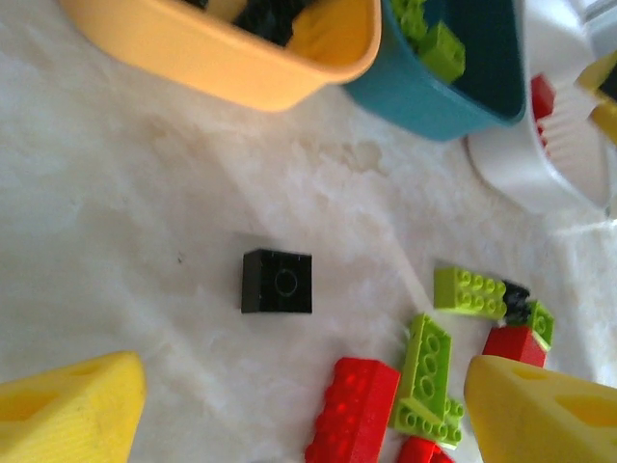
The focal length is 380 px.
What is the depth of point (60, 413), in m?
0.063
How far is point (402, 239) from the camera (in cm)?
28.4
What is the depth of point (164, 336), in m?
0.177
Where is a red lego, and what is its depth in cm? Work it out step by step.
Position in the image: (352, 422)
Opposite edges: (324, 406), (386, 424)
Size in the image = √((386 - 324)² + (424 - 406)²) = 65 px
True size ≈ 3.5 cm
Depth = focal length · true size / size in the image = 380 · 3.5 / 65 = 20.5 cm
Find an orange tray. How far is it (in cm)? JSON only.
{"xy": [189, 45], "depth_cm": 16.2}
